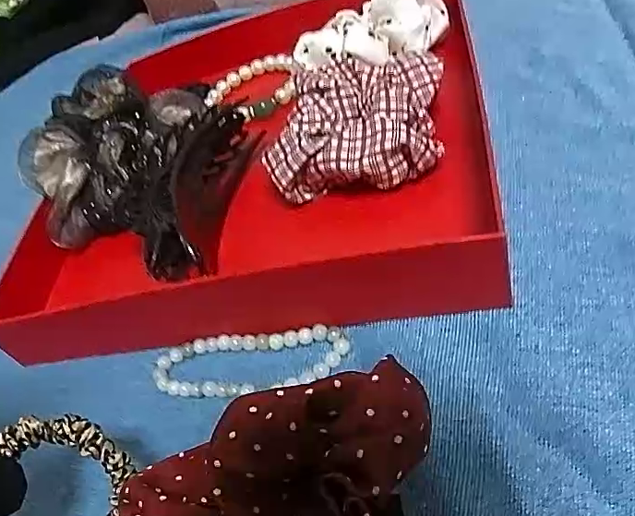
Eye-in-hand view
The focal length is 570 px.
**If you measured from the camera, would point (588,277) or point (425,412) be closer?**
point (425,412)

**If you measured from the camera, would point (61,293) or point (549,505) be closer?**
point (549,505)

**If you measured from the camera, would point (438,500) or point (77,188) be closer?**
point (438,500)

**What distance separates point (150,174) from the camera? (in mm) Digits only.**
262

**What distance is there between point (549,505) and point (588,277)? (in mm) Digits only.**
83

